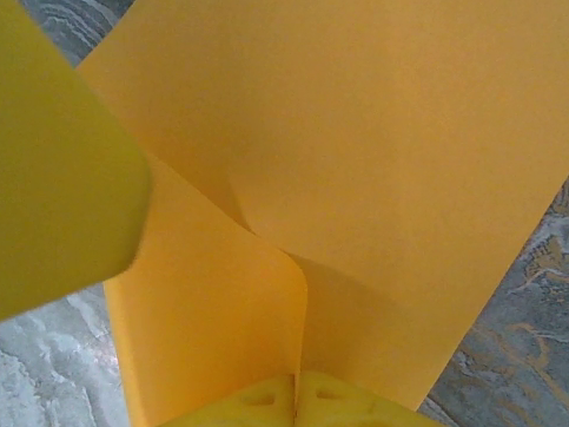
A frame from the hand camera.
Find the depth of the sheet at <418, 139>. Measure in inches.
approximately 3.7 inches
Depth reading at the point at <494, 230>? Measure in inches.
approximately 3.6 inches
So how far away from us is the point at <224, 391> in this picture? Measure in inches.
approximately 3.8 inches
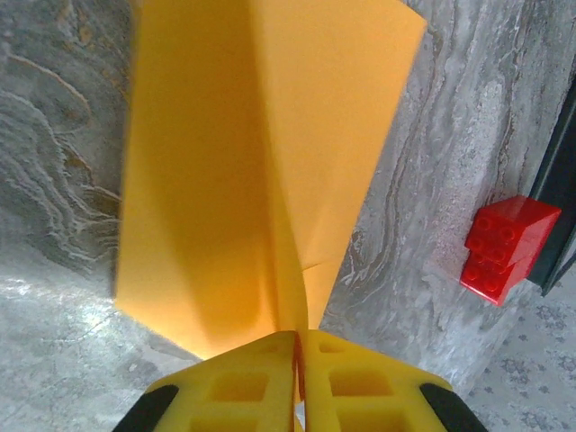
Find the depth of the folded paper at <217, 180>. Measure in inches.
approximately 3.9 inches
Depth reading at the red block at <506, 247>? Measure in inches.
approximately 9.3 inches
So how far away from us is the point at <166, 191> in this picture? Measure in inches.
approximately 3.6 inches
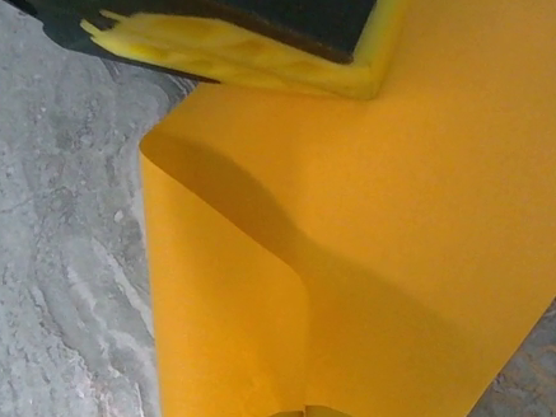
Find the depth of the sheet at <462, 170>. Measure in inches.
approximately 4.2 inches
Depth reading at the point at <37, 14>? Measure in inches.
approximately 3.7 inches
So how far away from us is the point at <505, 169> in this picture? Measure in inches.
approximately 4.1 inches
